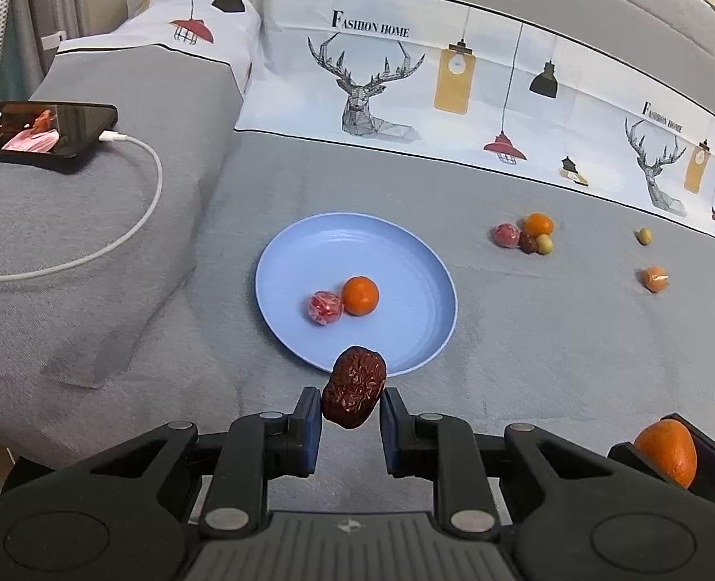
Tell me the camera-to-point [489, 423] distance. approx. 14.5 inches
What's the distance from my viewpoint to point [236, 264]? approx. 16.8 inches
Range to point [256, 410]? approx. 13.1 inches
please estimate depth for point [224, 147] approx. 17.5 inches
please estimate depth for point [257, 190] approx. 19.8 inches
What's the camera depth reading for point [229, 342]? approx. 14.5 inches
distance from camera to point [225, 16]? approx. 20.2 inches
